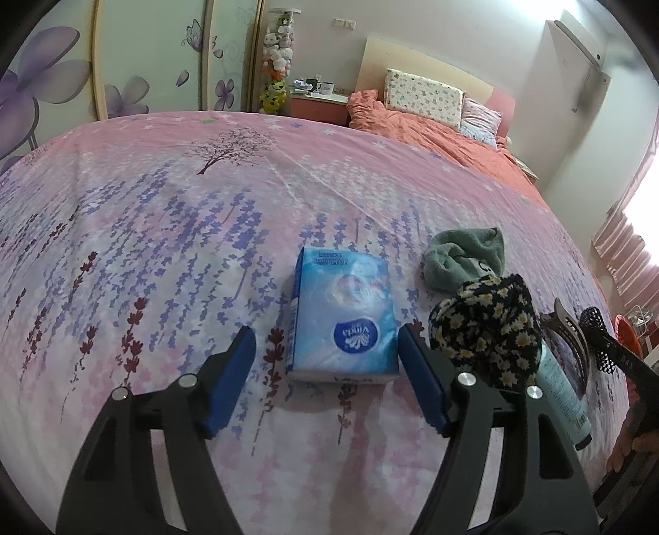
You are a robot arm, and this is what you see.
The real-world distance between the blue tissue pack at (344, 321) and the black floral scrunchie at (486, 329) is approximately 3.1 inches.
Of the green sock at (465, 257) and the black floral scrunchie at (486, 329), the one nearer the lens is the black floral scrunchie.
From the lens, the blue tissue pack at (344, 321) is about 4.5 inches away.
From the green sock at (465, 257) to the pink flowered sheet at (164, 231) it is 9.1 inches.
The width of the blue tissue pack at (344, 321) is 2.0 inches.
